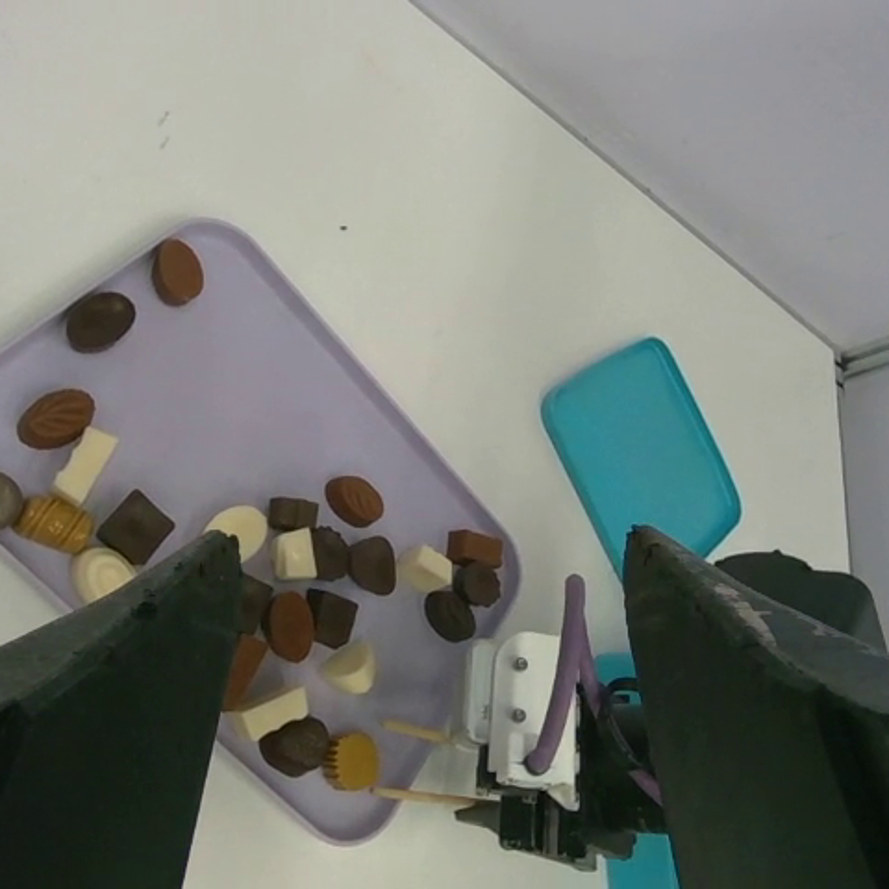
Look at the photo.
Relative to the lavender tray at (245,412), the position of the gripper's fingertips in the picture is lower.
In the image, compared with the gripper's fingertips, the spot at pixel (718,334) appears higher.
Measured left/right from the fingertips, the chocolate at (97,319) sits 164 millimetres left.
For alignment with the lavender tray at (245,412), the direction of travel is left.
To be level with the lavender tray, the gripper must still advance 218 millimetres.
